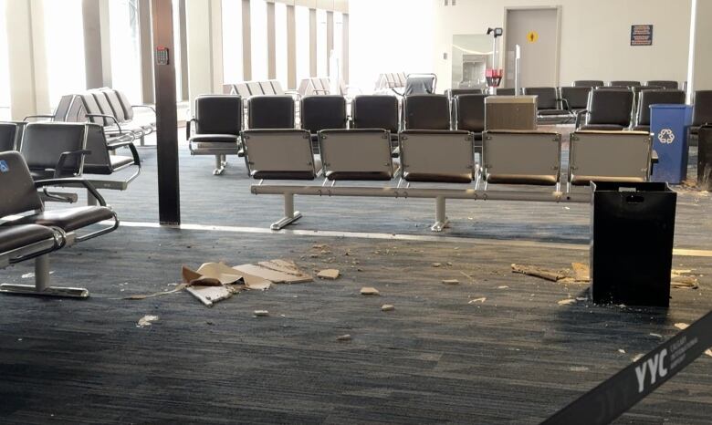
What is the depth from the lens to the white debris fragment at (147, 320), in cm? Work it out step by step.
Edges: (136, 323), (158, 317)
Real size parallel to the image plane ≈ 11.0 cm
Size in the image = √((158 − 136)² + (323 − 317)²) = 23 px
Focal length ≈ 870 px
Distance from the camera = focal length × real size ÷ size in the image = 870 × 11.0 ÷ 23 = 416.1 cm
